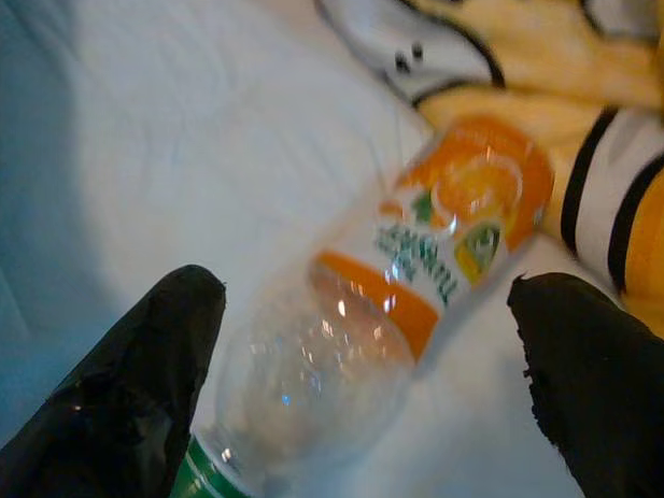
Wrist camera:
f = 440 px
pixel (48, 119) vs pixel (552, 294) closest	pixel (552, 294)
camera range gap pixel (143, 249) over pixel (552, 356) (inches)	5
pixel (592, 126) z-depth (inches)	8
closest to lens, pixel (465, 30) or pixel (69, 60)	pixel (465, 30)
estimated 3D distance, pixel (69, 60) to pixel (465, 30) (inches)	9
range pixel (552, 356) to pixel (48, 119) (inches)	11
